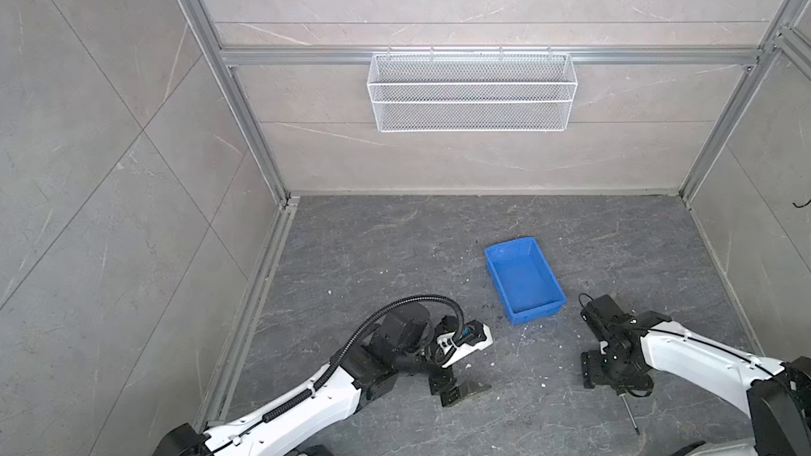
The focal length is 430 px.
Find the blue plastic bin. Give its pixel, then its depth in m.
(528, 288), 1.041 m
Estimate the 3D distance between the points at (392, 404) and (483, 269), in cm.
38.0
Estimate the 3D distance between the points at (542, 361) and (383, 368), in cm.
42.8
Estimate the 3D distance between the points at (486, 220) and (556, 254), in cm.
21.2
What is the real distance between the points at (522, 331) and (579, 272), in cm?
22.5
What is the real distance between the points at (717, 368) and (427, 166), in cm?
86.8
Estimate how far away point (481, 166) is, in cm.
119.9
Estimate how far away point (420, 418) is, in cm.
83.9
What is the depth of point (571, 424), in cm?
83.4
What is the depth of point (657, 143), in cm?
115.4
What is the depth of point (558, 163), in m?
1.195
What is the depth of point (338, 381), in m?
0.562
